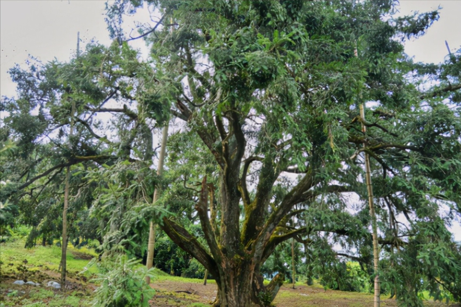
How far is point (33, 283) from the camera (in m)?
9.13
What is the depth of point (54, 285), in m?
9.37
